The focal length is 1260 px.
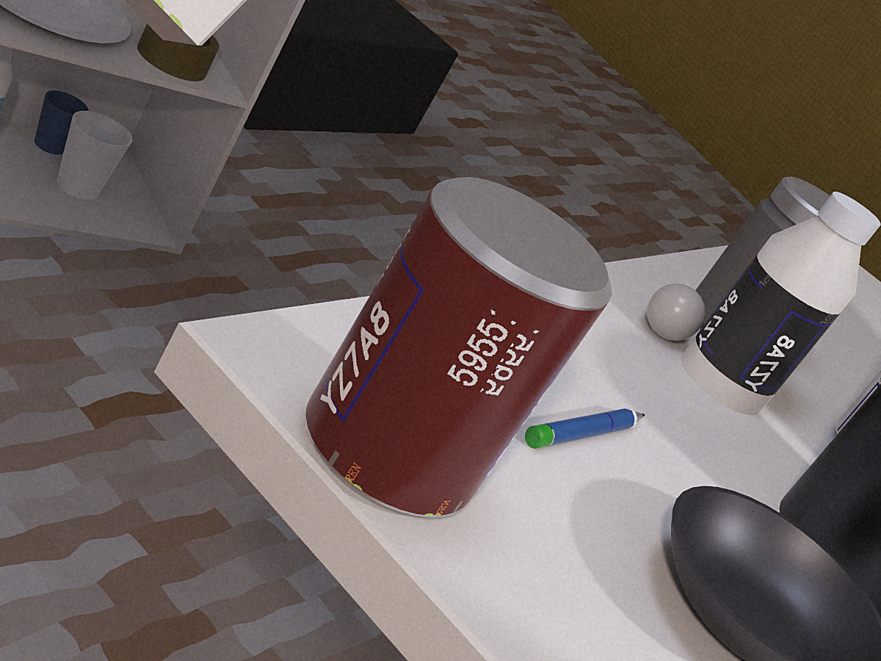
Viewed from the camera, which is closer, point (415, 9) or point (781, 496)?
point (781, 496)

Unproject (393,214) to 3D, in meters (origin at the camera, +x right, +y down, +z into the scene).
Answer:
(-0.092, -0.223, 2.436)

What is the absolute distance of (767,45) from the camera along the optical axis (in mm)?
3847

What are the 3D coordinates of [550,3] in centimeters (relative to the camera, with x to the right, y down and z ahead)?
(40.3, -120.0, 462.7)

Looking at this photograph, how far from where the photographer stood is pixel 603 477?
0.567 m

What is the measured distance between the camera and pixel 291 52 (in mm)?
2343

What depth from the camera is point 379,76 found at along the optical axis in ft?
8.507

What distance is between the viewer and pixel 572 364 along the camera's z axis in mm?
644

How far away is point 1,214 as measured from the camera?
68.88 inches

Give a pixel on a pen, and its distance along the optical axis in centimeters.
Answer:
(581, 427), 57.4 centimeters

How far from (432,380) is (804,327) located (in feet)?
1.018

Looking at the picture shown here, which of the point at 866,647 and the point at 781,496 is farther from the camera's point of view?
the point at 781,496

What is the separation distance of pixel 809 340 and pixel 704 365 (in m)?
0.058

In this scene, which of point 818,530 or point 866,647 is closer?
point 866,647

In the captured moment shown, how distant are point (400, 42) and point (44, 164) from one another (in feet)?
3.008

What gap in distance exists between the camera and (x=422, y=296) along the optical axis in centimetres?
43.0

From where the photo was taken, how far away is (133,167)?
204.6 centimetres

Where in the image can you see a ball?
(675, 311)

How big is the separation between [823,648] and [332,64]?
206.5cm
